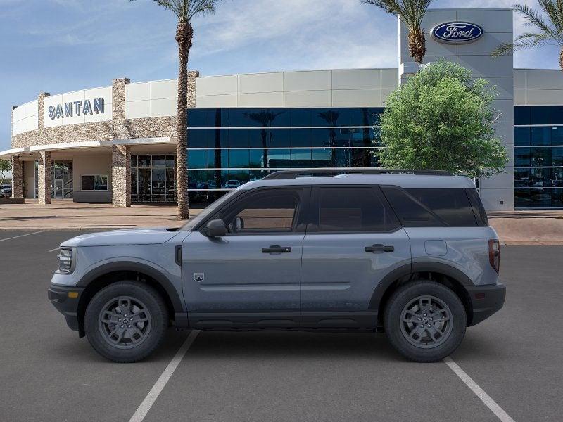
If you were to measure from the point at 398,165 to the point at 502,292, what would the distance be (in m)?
22.7

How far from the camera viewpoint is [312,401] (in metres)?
4.63

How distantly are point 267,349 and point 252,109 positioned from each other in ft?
110

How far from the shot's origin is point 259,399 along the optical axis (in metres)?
4.68

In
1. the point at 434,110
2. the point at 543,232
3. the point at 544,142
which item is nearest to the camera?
the point at 543,232

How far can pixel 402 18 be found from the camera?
31625 mm

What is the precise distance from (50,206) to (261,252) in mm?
43049

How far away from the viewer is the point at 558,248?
17047 millimetres

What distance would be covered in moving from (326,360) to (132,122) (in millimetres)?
41203

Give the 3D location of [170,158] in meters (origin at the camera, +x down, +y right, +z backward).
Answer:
(-4.63, -9.79, -53.03)

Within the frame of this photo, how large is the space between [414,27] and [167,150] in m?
25.9

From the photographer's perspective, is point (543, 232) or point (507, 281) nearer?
point (507, 281)

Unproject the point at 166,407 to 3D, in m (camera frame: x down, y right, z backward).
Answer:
(1.48, -0.86, -4.51)

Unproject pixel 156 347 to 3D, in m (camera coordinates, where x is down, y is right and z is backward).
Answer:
(1.30, -1.19, -5.71)

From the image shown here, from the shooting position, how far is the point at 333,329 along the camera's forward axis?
577 centimetres

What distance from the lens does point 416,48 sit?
3122 centimetres

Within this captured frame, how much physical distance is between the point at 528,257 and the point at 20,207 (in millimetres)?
37081

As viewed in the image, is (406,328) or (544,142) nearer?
(406,328)

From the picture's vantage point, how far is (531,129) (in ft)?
125

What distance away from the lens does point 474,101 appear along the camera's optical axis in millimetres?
27469

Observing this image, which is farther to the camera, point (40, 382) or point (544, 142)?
point (544, 142)

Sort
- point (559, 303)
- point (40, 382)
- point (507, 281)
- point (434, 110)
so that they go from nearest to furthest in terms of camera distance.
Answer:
1. point (40, 382)
2. point (559, 303)
3. point (507, 281)
4. point (434, 110)

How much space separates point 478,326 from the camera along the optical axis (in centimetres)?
735
